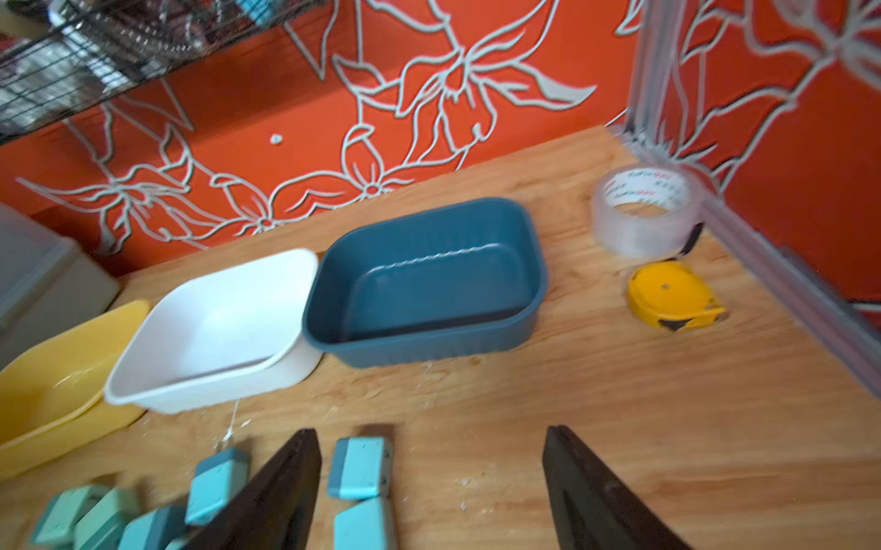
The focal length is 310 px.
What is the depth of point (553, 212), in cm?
40.6
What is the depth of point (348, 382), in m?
0.335
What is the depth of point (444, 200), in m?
0.493
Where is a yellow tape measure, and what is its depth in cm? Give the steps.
Position in the image: (668, 294)
Endpoints: (670, 260), (679, 330)
Apparent span = √((679 − 670)² + (330 − 260)²) = 71 px
Real span ≈ 6.3 cm
Distance from the camera = focal length × real span ÷ apparent span = 310 × 6.3 ÷ 71 = 27.5 cm
